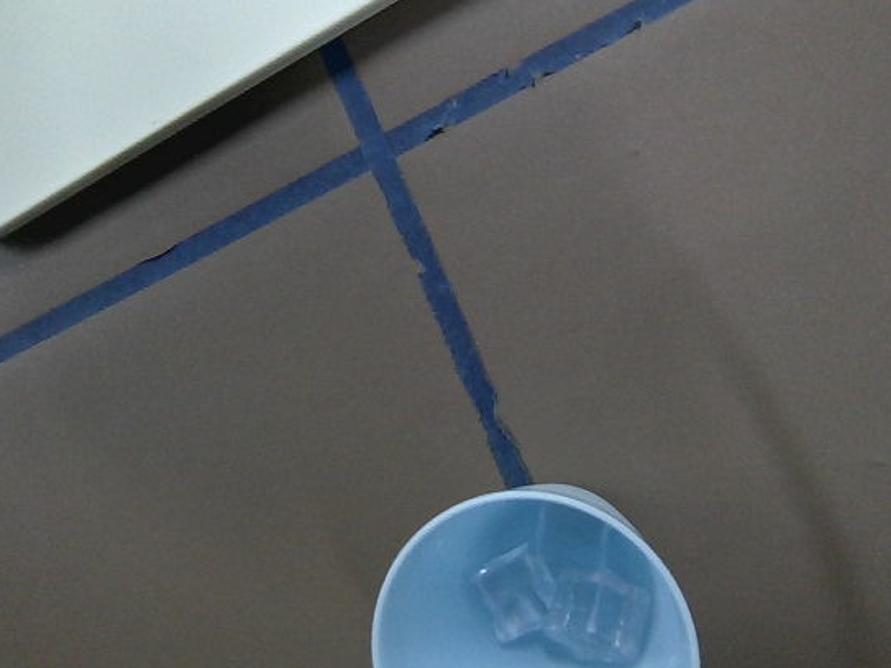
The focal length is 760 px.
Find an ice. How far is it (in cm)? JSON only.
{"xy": [517, 585], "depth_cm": 25.1}
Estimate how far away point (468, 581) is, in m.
0.24
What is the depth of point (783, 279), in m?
0.24
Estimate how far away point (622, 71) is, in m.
0.25
